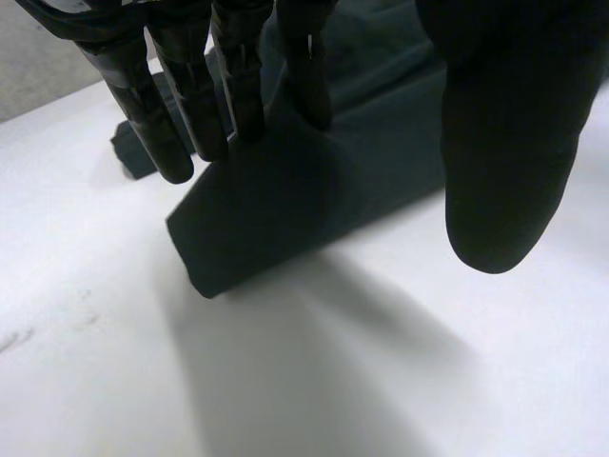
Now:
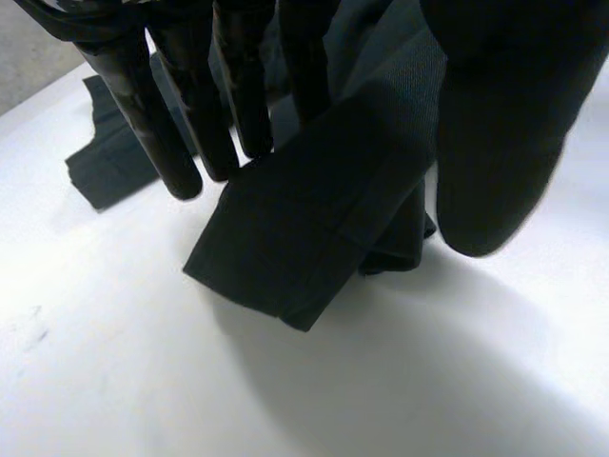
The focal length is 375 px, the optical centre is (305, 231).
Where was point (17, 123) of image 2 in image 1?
[65, 112]
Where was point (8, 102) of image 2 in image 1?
[57, 92]
